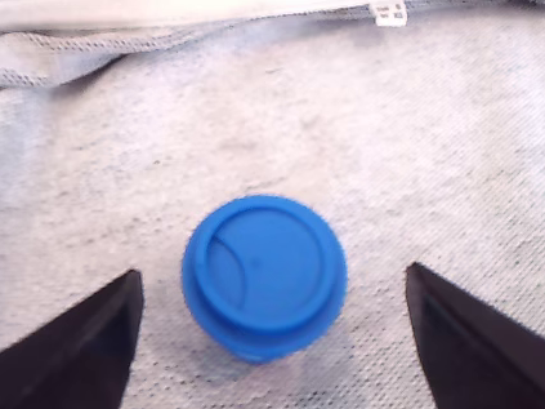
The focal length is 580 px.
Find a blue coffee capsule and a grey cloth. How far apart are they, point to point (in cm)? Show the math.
Blue coffee capsule: at (266, 278), depth: about 12.9 cm
Grey cloth: at (477, 150), depth: about 19.6 cm
Gap across the image: about 7.8 cm
Depth gap = 19.6 - 12.9 = 6.7 cm
Distance = sqrt(gap across the image^2 + depth gap^2) = sqrt(7.8^2 + 6.7^2) = 10.3 cm
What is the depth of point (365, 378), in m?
0.155
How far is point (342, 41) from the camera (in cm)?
22.0
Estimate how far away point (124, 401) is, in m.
0.149
